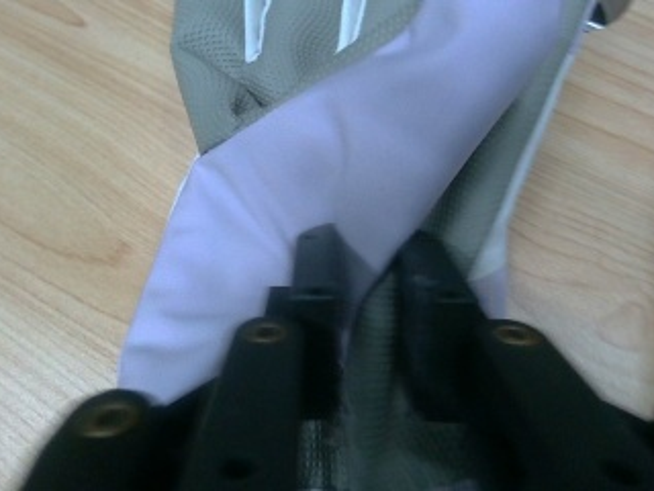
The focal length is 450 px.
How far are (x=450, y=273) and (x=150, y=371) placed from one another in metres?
0.067

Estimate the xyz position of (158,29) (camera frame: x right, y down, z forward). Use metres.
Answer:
(-0.061, -0.079, 0.160)

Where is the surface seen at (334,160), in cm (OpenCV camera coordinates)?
(0.2, -2.0, 10.5)

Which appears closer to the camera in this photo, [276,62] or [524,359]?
[524,359]

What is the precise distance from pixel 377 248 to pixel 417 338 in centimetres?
2.7

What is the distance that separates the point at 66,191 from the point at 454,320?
0.414ft

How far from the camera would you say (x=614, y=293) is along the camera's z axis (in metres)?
0.122

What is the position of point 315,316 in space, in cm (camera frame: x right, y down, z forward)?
(-0.2, 1.2, 7.5)

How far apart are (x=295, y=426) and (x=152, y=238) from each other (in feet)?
0.318

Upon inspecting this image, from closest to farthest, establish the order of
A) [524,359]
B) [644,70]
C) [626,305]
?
[524,359] → [626,305] → [644,70]

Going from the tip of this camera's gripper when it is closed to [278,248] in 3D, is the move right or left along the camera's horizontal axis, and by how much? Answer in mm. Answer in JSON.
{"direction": "left", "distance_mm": 19}

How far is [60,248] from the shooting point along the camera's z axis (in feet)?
0.437

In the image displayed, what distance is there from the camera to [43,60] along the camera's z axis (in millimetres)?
157

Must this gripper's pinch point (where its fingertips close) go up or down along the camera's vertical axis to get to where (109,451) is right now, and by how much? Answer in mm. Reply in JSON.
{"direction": "down", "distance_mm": 18}

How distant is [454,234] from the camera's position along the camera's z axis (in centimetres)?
11.0

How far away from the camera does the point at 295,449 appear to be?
0.164 feet

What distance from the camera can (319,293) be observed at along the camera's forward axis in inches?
3.01

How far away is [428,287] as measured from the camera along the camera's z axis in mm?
79

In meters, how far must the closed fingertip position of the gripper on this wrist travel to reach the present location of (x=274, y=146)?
0.038

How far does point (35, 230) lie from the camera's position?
13.6 cm

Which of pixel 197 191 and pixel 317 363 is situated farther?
pixel 197 191

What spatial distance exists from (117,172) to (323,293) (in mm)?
98

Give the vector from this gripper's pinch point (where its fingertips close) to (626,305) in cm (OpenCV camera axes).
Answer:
(7.4, 1.0, 0.8)

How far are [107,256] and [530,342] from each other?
0.117 m

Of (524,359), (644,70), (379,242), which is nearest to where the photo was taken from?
(524,359)

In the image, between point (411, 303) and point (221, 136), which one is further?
point (221, 136)

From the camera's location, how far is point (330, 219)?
103 mm
